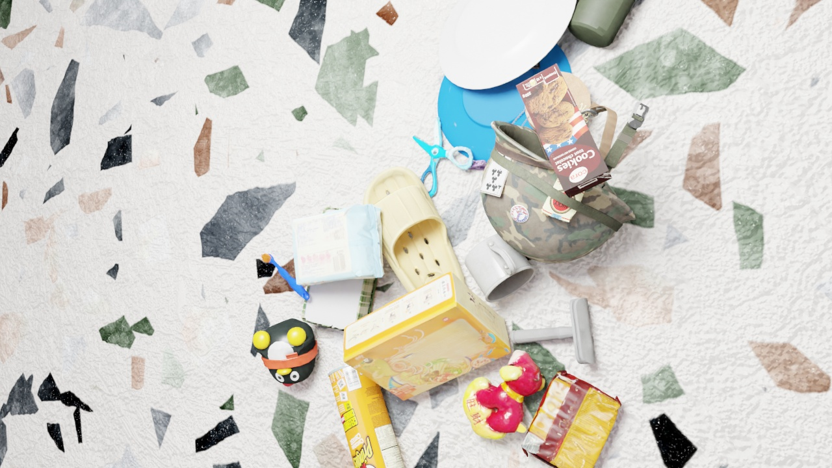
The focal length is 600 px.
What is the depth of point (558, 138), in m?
0.66
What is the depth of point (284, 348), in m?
0.96
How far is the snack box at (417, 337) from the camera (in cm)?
86.5
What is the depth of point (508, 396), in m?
0.81
